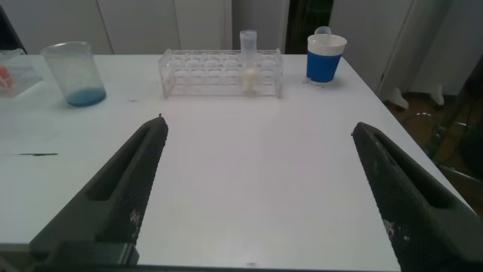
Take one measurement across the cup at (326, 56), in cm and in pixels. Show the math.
True size: about 6.6 cm
Opposite edges: (308, 49), (338, 61)
Apparent size = sqrt((338 - 308)^2 + (61 - 49)^2) = 32 px
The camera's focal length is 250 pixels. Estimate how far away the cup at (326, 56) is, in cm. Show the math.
Distance from the camera = focal length * true size / apparent size = 250 * 6.6 / 32 = 51.6 cm
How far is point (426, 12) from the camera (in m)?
1.40
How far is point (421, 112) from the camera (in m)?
1.61
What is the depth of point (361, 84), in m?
0.54
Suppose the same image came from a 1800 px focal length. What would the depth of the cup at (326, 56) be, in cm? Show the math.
Distance from the camera = focal length * true size / apparent size = 1800 * 6.6 / 32 = 371.2 cm
